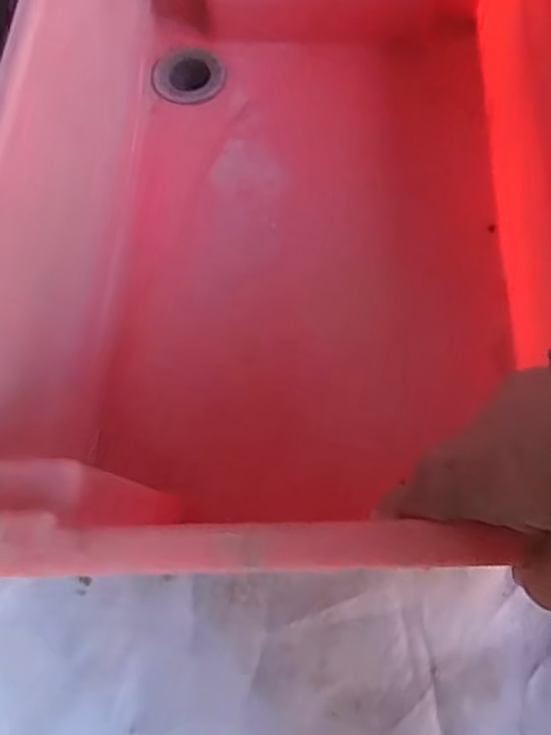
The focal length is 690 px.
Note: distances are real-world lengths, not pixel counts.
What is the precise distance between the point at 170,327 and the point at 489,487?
1.116 ft

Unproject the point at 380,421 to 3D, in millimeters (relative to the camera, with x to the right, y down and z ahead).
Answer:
(89, 41, 555)

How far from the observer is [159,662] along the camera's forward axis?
0.523 m

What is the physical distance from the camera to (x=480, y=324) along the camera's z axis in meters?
0.572

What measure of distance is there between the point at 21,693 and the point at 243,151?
46.1 cm

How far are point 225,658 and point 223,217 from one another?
35.4 cm

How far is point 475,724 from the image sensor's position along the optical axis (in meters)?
0.483

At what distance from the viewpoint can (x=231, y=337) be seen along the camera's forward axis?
1.911 ft

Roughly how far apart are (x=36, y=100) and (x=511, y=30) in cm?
39.7

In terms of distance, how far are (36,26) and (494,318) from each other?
44.2cm

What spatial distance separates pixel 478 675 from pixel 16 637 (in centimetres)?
32.7

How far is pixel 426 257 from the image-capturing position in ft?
1.942

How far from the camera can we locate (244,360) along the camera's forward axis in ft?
1.894

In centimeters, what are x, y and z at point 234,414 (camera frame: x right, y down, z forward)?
(-2.6, 3.3, 55.8)

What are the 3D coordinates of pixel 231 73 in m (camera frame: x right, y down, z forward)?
(-0.039, -0.292, 0.670)

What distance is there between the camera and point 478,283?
1.898 feet

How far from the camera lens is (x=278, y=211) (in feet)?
2.030

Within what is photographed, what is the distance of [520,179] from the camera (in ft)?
1.660
